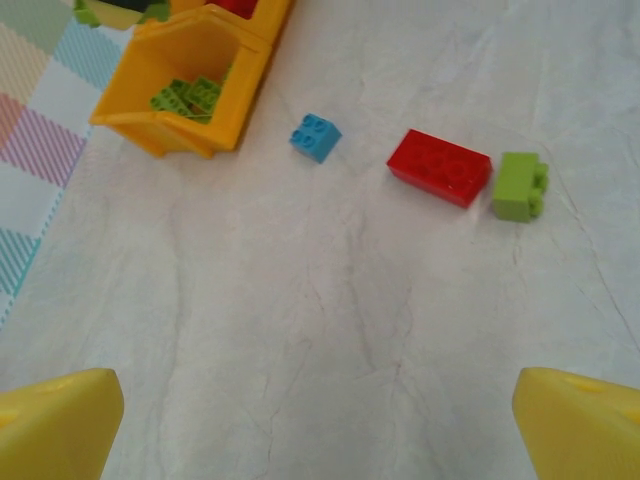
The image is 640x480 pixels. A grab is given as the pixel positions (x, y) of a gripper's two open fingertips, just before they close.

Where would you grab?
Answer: [[419, 205], [461, 141]]

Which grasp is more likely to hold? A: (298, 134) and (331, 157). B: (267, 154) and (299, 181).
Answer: A

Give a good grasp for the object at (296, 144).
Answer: [[297, 169], [336, 113]]

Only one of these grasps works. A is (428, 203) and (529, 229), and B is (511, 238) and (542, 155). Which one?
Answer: B

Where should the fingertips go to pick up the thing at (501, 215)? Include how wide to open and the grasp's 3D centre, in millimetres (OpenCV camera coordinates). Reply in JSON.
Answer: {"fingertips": [[483, 191], [565, 199]], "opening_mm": 46, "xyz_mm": [129, -29, 242]}

